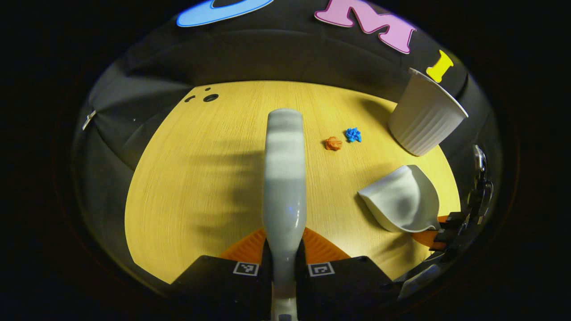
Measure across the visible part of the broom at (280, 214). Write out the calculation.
Real size ≈ 3.2 cm
Edge pixels: (262, 214), (306, 214)
Apparent size = 306 - 262 = 44 px
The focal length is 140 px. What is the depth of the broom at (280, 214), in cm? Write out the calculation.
Depth = focal length × real size / apparent size = 140 × 3.2 / 44 = 10.2 cm
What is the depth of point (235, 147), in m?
0.276
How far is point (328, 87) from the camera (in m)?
0.474
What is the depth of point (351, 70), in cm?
37.2
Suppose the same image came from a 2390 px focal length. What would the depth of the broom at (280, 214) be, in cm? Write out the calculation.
Depth = focal length × real size / apparent size = 2390 × 3.2 / 44 = 173.8 cm
